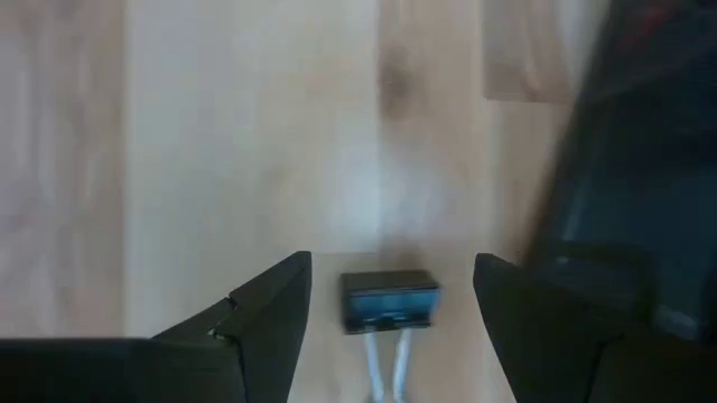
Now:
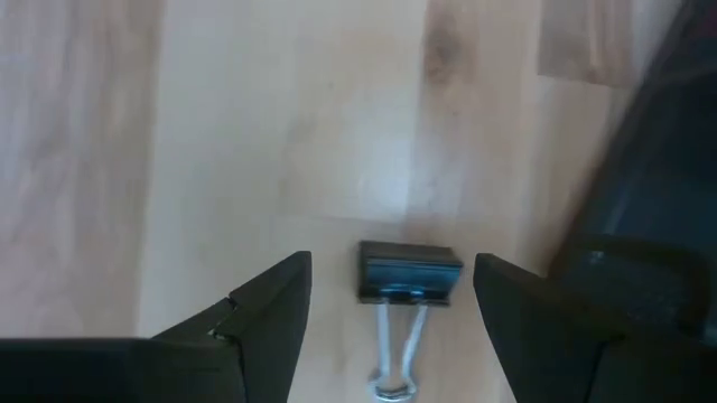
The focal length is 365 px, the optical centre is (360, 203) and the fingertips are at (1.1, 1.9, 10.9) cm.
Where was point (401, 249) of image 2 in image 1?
[379, 277]
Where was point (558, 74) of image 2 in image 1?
[502, 97]
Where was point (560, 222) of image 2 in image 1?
[524, 233]
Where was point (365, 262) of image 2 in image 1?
[348, 294]
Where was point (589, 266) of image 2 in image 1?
[556, 272]
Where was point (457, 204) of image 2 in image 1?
[427, 228]
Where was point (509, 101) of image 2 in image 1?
[461, 126]
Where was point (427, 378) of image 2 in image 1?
[419, 398]
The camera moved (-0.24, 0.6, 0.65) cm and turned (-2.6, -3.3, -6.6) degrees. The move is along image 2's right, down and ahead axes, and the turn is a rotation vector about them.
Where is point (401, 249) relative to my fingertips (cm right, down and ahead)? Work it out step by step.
Match in image 1: (379, 277)
Lens distortion: small
Without the rotation = (379, 277) rotated by (2.6, 3.3, 6.6) degrees = (392, 263)
Disparity in y = 263 - 249 = 14 px
Pixels from centre = 263 - 203 = 60 px
Depth = (focal length · move down - pixels from centre · move ahead) / disparity = (365 · 0.6 - 60 · 0.65) / 14 = (219 - 39) / 14 = 180 / 14 = 12.9 cm
Right of the camera = (x - centre x) · depth / focal length = (401 - 360) · 12.9 / 365 = 1.4 cm
Down from the camera = (y - centre y) · depth / focal length = (249 - 203) · 12.9 / 365 = 1.6 cm
Offset = (right, down, depth) - fingertips = (1.4, 1.6, 12.9) - (1.1, 1.9, 10.9) = (0.3, -0.3, 2.0) cm
Between the fingers? no
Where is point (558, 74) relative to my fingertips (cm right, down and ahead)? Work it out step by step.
Match in image 1: (502, 97)
Lens distortion: small
Without the rotation = (502, 97) rotated by (2.6, 3.3, 6.6) degrees = (542, 95)
Disparity in y = 95 - 74 = 21 px
Pixels from centre = 95 - 203 = -108 px
Depth = (focal length · move down - pixels from centre · move ahead) / disparity = (365 · 0.6 - (-108) · 0.65) / 21 = (219 - (-70.2)) / 21 = 289.2 / 21 = 13.8 cm
Right of the camera = (x - centre x) · depth / focal length = (558 - 360) · 13.8 / 365 = 7.5 cm
Down from the camera = (y - centre y) · depth / focal length = (74 - 203) · 13.8 / 365 = -4.9 cm
Offset = (right, down, depth) - fingertips = (7.5, -4.9, 13.8) - (1.1, 1.9, 10.9) = (6.4, -6.8, 2.9) cm
Between the fingers? no
